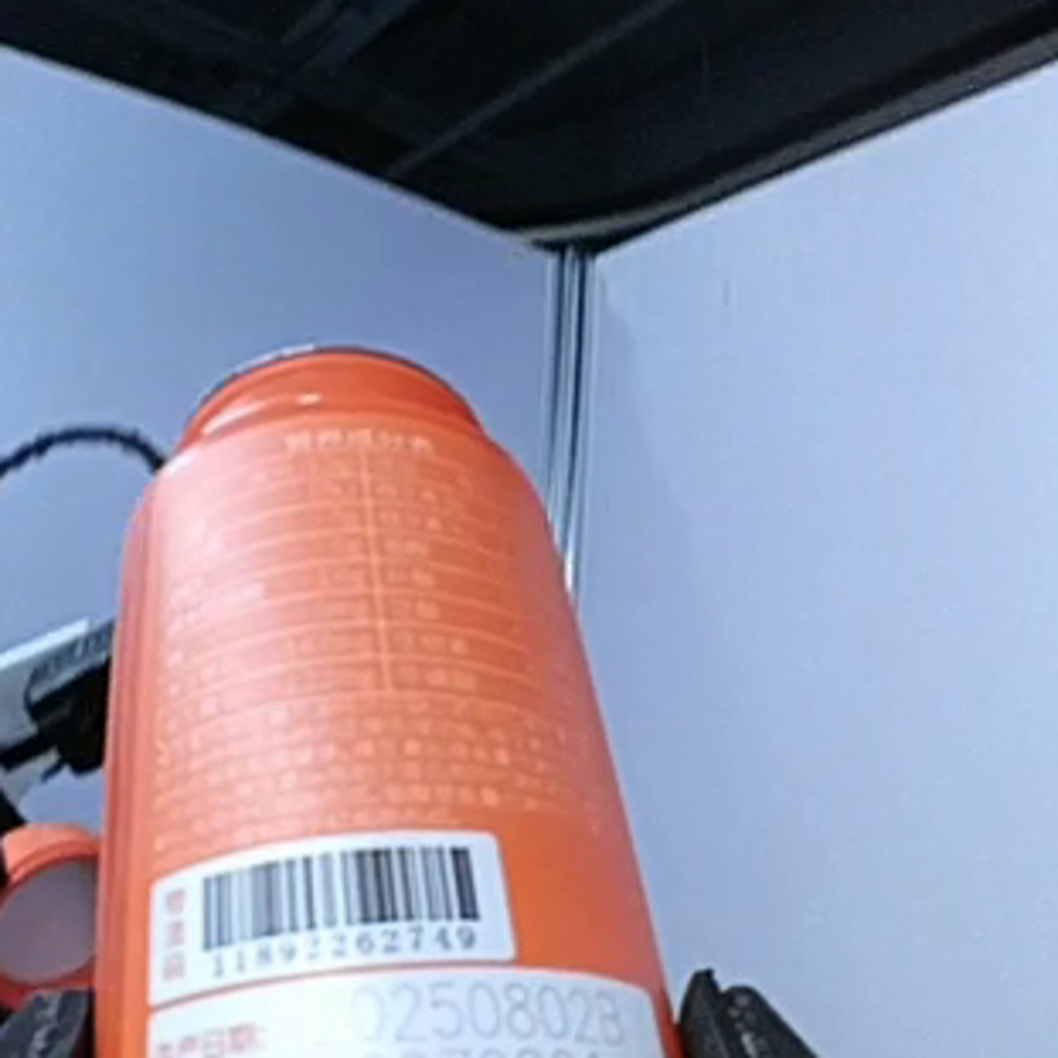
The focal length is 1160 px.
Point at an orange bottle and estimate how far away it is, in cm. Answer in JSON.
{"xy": [386, 1012], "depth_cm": 7.2}
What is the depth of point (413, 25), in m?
3.498
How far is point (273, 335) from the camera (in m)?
0.959
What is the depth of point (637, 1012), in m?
0.080
